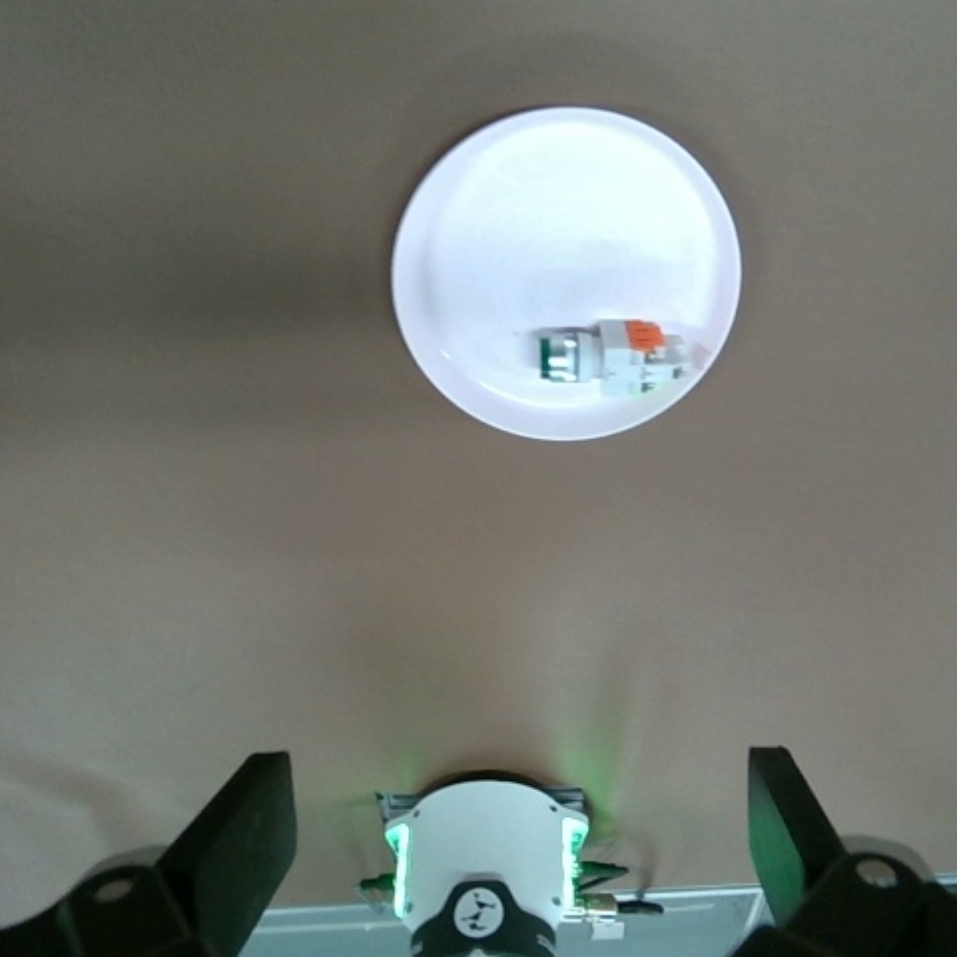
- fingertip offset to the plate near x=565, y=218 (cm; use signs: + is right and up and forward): +0.9, +16.8, +25.9
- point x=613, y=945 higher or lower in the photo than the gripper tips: lower
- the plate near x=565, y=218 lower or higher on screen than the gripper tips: higher
